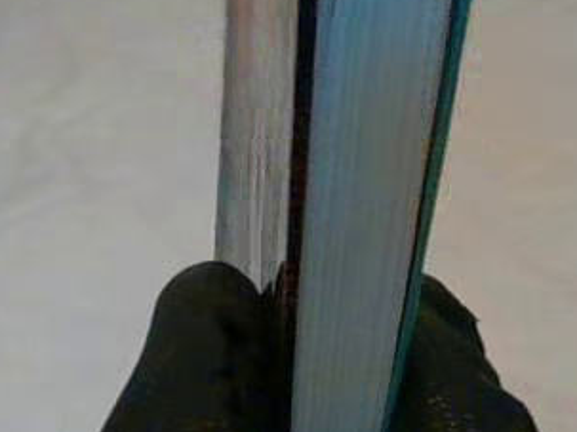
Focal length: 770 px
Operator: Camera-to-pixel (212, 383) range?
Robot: 2.6 inches
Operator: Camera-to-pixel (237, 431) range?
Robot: 2.4 inches
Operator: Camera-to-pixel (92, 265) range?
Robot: 15.7 inches
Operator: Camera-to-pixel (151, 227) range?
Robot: 16.7 inches
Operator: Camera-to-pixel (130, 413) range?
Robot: 2.6 inches
